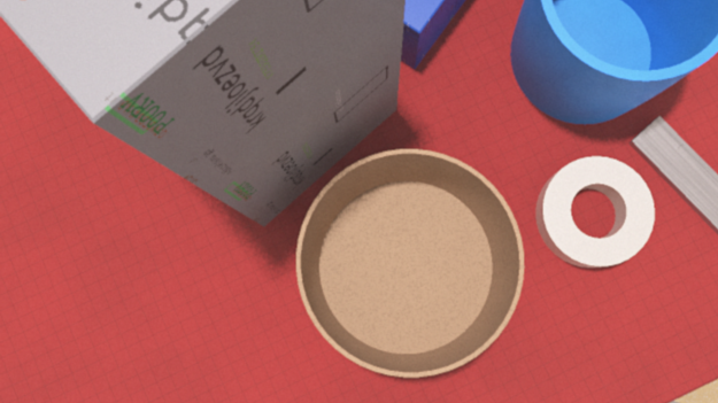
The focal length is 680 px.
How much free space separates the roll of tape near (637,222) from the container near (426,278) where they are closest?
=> 2.8 centimetres
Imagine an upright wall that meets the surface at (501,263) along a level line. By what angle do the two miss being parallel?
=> 6°
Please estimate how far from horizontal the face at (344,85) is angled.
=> 90°
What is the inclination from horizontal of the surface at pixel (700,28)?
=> 89°
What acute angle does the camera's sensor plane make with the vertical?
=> 82°
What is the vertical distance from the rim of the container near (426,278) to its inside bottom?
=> 5.9 centimetres
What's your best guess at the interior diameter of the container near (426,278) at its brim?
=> 11.0 centimetres
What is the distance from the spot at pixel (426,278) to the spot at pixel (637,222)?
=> 12.4 centimetres
